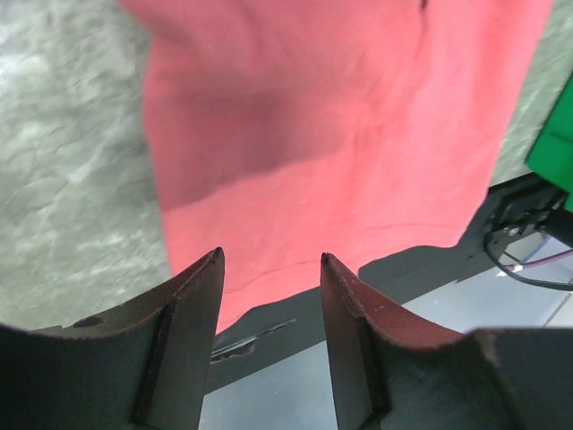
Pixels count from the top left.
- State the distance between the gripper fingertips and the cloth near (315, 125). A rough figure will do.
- 8 centimetres away.
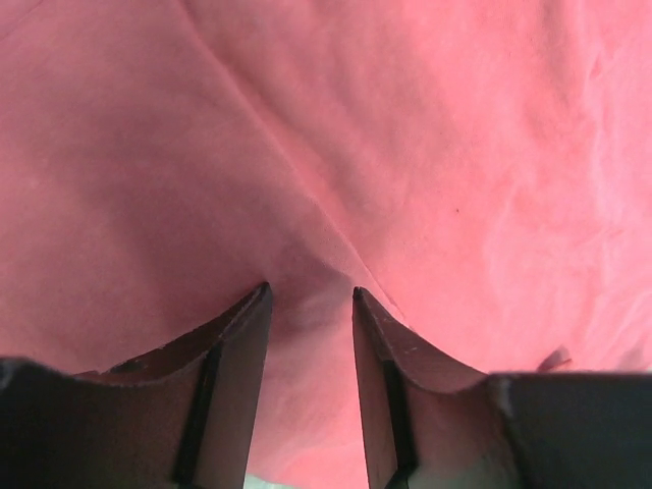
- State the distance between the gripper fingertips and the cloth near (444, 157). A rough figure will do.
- 8 centimetres away.
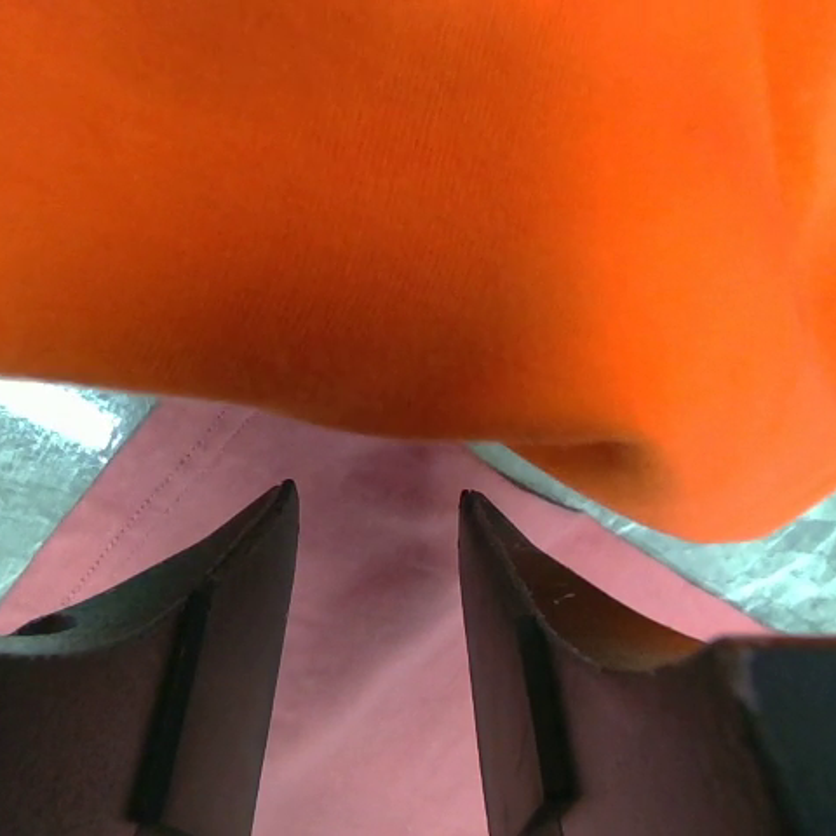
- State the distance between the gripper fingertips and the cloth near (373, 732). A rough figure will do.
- 11 centimetres away.
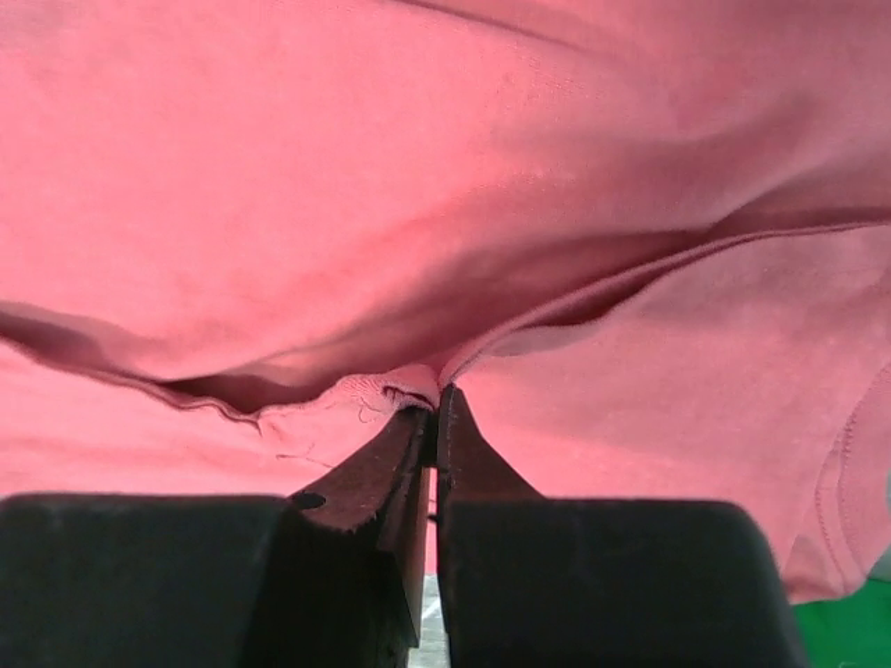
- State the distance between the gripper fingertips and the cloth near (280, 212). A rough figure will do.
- 8 centimetres away.
